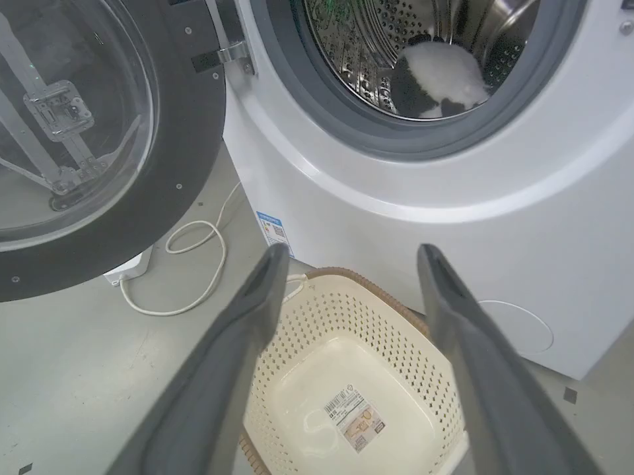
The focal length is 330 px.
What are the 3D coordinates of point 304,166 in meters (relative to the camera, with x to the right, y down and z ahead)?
(-0.019, -0.110, 0.503)

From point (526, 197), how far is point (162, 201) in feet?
1.434

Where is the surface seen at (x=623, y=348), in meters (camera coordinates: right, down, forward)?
(0.490, 0.178, 0.464)

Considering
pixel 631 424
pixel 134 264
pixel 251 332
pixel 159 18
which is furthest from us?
pixel 134 264

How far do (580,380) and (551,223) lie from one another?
1.046 ft

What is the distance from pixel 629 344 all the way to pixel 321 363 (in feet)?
1.657

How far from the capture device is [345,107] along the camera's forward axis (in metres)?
0.445

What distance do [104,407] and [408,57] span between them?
80.1 cm

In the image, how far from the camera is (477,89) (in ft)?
1.593

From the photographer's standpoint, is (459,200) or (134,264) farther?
(134,264)

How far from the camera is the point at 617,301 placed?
31.0 centimetres

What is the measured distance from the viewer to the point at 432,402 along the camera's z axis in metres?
0.445

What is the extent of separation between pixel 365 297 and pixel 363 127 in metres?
0.246

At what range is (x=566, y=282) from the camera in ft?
1.093

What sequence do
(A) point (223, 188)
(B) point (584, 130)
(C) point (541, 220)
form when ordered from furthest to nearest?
(A) point (223, 188), (C) point (541, 220), (B) point (584, 130)

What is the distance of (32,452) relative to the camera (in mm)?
545

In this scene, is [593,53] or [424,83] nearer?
[593,53]

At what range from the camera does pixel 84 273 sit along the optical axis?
1.385ft

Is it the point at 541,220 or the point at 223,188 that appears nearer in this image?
the point at 541,220

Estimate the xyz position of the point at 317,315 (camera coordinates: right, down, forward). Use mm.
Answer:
(0, 132, 549)

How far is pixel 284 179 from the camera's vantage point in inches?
21.39

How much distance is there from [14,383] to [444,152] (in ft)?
2.948

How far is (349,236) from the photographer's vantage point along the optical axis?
0.533 m
